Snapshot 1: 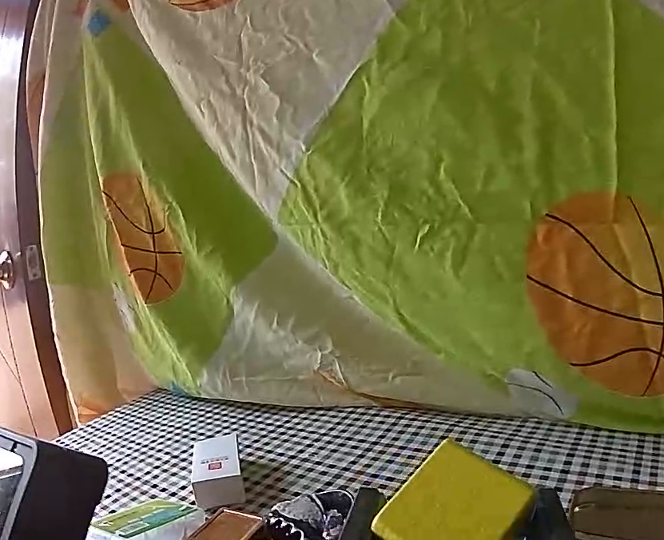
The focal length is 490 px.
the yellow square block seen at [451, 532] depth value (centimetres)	8.4
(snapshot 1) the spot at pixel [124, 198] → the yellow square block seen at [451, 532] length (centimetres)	58.8
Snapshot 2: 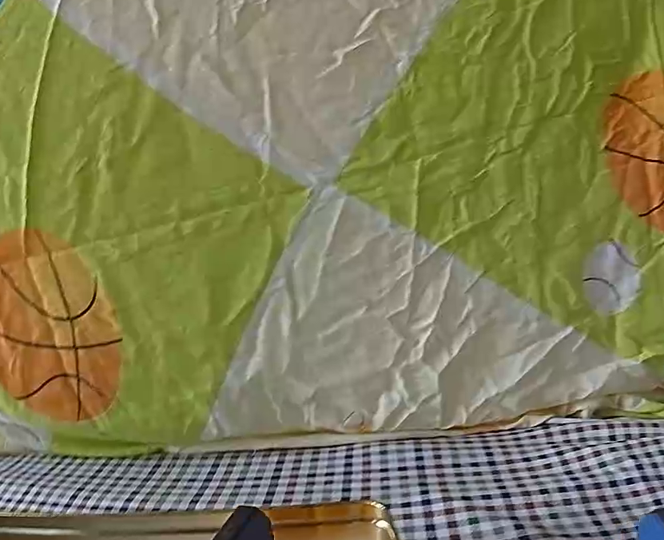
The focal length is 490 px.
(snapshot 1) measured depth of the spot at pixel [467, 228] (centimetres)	38.2
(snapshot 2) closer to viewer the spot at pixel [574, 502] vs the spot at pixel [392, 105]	spot at pixel [574, 502]
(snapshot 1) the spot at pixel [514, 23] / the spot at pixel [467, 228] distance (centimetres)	17.7
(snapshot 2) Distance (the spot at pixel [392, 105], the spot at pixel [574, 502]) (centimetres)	32.1
